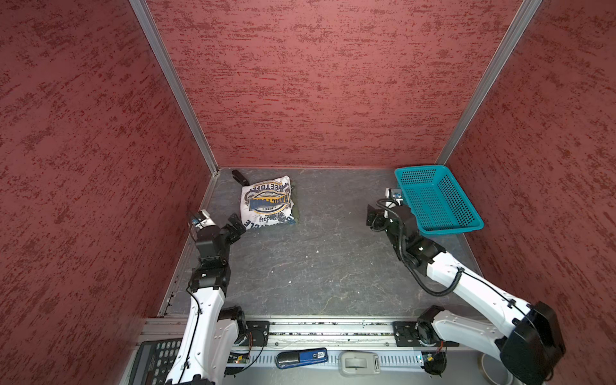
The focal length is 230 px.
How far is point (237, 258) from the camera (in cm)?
92.1
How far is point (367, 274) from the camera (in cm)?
88.6
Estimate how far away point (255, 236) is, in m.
0.98
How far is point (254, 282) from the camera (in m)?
0.86
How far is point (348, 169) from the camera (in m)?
1.25
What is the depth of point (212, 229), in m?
0.61
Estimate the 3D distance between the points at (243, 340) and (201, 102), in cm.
91.6
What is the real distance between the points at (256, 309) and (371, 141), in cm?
87.4
